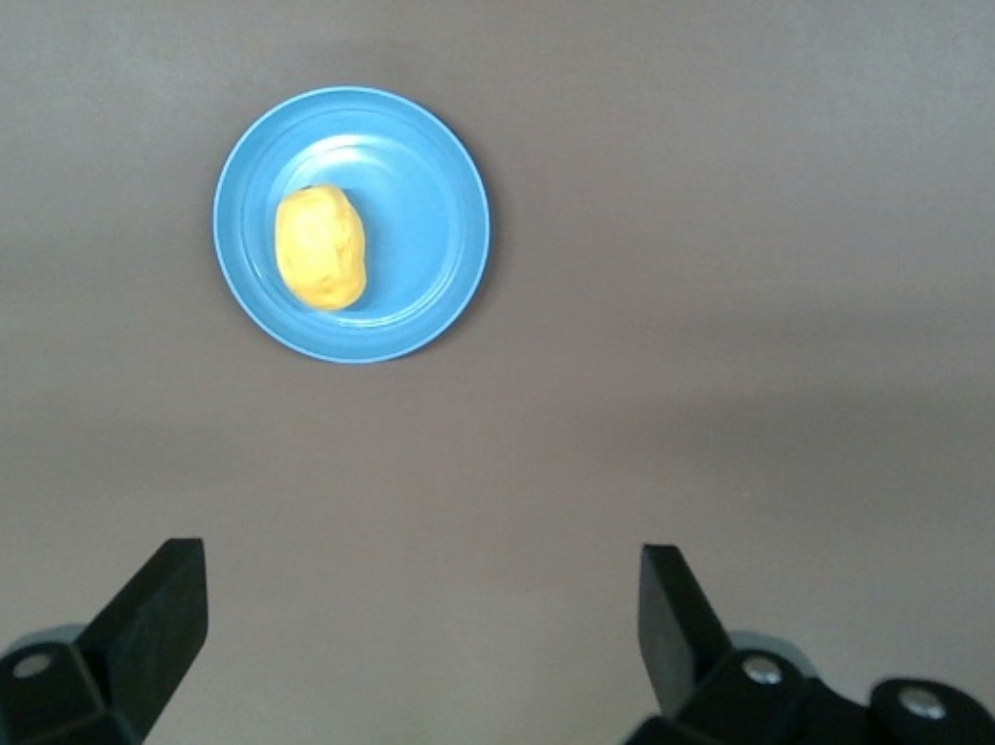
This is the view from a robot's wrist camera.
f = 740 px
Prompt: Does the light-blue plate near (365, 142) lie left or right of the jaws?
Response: Left

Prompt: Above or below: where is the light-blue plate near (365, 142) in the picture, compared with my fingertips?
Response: Above

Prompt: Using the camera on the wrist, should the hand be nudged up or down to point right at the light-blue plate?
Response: Up

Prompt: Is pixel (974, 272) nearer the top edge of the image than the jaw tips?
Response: Yes

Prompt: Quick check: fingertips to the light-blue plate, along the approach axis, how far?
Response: Approximately 38.9 cm

